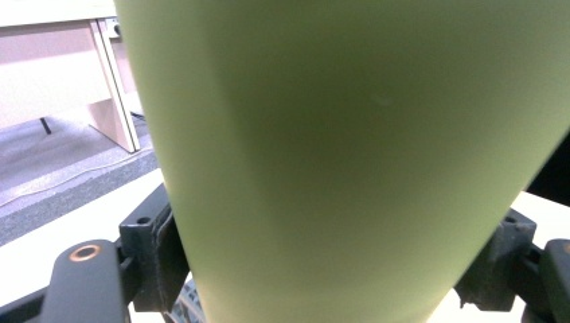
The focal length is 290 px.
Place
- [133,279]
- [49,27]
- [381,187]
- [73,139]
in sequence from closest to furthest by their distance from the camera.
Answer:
1. [381,187]
2. [133,279]
3. [49,27]
4. [73,139]

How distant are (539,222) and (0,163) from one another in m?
2.11

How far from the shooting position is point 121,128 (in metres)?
1.55

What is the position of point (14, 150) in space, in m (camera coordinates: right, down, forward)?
(-1.495, -0.065, 1.598)

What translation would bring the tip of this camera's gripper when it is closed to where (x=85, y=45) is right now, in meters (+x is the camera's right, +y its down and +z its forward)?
(-0.889, -0.521, 1.160)

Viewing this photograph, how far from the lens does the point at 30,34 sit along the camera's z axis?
1128 mm

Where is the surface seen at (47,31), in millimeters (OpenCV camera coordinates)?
(-954, -523, 1164)

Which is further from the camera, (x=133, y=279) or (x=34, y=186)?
(x=34, y=186)

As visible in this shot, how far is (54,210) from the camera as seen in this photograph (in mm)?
1213

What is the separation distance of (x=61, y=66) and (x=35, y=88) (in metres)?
0.13

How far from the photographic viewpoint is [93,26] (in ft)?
4.14

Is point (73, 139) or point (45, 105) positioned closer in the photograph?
point (45, 105)

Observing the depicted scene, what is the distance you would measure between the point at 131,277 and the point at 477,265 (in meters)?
0.09

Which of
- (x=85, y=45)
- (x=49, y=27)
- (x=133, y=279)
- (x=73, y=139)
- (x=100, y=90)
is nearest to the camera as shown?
(x=133, y=279)

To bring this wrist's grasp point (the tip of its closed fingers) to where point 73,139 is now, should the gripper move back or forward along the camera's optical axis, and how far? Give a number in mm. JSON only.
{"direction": "forward", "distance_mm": 1597}

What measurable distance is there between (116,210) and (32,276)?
0.316 ft

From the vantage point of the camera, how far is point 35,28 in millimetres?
1134

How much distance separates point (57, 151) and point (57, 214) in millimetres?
585

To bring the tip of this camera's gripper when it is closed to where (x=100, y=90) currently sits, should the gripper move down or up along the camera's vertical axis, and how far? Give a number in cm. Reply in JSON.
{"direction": "up", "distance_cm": 34.9}

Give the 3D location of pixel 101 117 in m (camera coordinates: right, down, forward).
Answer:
(-1.060, -0.254, 1.674)

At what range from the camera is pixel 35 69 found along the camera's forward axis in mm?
1176

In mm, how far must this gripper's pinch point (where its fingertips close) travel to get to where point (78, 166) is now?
1734

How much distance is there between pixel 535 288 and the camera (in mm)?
65

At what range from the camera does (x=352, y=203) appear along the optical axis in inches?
1.87

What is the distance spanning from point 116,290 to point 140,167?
62.82 inches

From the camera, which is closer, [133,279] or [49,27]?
[133,279]

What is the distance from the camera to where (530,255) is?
69 millimetres
